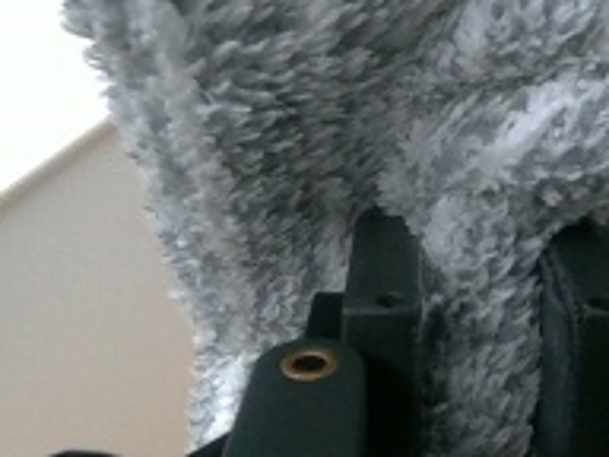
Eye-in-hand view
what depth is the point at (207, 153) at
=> About 76 mm from the camera.
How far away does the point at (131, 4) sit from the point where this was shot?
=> It's 70 mm away.
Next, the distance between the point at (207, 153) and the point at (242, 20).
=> Close to 15 mm.
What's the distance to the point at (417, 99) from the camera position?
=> 77 mm, roughly.
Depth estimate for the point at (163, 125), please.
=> The depth is 77 mm.
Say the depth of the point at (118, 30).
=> It's roughly 72 mm from the lens.
